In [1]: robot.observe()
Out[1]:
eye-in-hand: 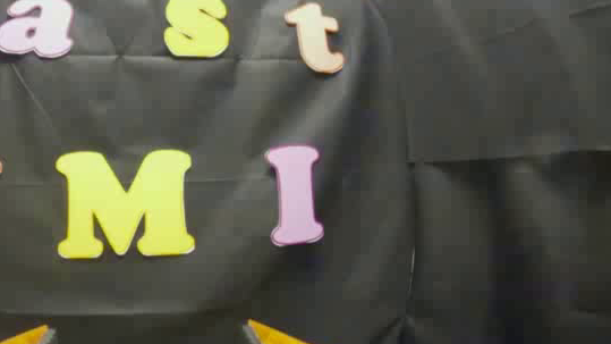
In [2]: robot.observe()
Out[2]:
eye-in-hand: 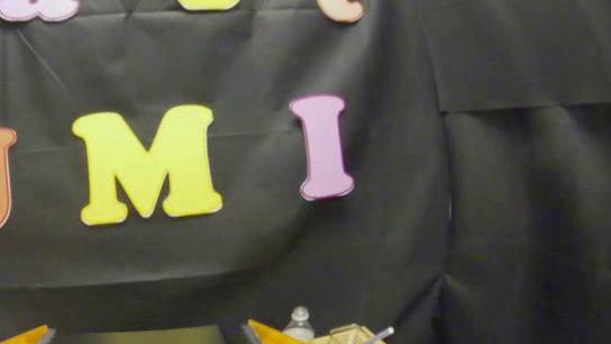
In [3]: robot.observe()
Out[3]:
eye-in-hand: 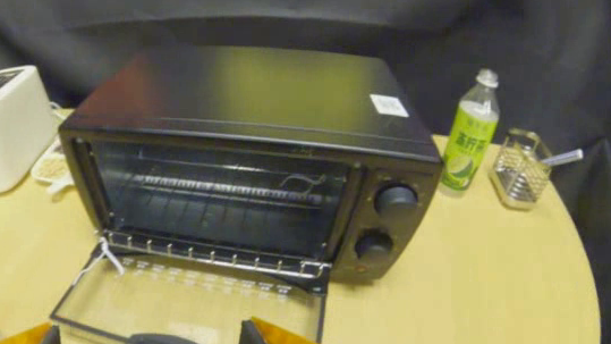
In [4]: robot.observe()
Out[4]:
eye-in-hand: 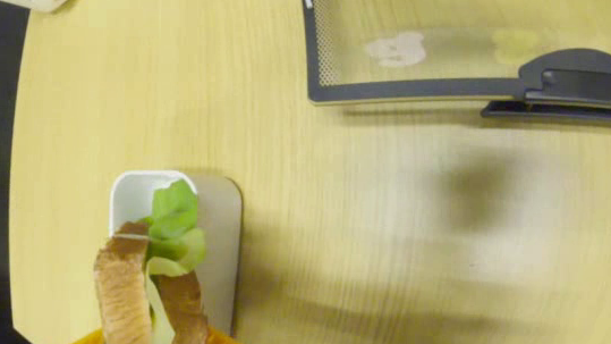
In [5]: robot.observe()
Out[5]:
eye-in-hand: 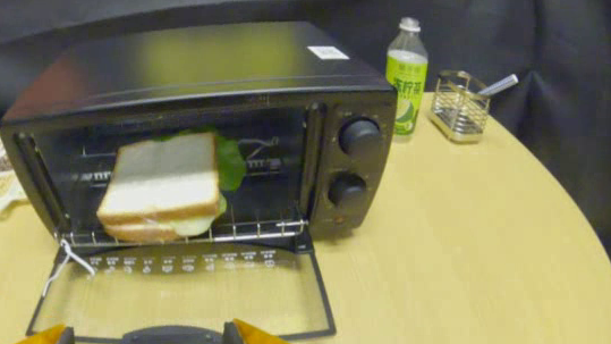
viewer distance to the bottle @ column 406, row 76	49.8 cm
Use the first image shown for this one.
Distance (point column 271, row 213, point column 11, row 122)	74.3 cm
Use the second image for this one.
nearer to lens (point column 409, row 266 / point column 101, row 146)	point column 101, row 146
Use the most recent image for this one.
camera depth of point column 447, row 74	59.9 cm
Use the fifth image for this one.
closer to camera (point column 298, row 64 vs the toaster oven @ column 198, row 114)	the toaster oven @ column 198, row 114
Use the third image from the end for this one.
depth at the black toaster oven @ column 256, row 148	26.9 cm
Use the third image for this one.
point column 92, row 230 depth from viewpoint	39.3 cm
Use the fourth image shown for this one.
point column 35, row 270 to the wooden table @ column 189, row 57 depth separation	6.6 cm
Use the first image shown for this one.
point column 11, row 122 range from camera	67.9 cm
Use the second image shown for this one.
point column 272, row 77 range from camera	94.3 cm
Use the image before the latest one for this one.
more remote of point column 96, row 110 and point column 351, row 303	point column 96, row 110
